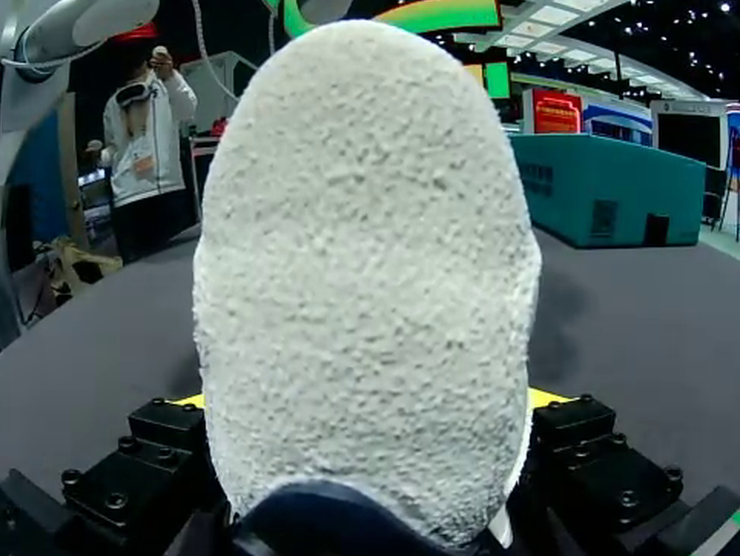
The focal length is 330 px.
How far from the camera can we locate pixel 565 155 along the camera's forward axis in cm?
34.3

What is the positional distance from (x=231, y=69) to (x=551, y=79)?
671.1 cm

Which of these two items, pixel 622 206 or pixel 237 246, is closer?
pixel 237 246

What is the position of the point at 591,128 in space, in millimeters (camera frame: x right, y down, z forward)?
(4944, -3288, 5435)

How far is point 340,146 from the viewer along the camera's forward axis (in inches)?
2.10

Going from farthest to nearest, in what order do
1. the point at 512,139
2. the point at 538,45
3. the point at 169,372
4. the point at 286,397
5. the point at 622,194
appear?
the point at 538,45
the point at 512,139
the point at 622,194
the point at 169,372
the point at 286,397

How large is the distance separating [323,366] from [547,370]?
0.493 feet

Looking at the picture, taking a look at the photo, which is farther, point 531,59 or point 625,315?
point 531,59

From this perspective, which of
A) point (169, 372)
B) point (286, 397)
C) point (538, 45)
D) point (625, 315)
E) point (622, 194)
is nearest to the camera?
point (286, 397)

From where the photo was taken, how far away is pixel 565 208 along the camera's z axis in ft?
1.194

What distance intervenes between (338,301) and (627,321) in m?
0.238

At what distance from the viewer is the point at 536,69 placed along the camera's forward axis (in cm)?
563.0

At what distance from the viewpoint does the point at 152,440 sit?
62 mm

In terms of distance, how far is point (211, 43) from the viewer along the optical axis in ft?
12.514

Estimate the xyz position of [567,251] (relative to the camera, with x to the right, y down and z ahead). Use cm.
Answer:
(23.4, -3.1, 33.5)

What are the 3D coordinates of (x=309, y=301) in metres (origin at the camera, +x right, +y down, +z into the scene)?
(-0.010, 0.004, 0.053)

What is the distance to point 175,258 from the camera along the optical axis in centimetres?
38.8

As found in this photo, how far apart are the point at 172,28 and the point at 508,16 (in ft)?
22.241

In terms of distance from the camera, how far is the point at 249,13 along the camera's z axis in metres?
3.953

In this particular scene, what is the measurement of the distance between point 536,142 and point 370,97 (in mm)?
470

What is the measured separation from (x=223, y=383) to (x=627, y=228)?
0.465 metres

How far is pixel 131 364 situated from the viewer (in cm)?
16.7

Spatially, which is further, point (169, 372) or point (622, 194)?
point (622, 194)
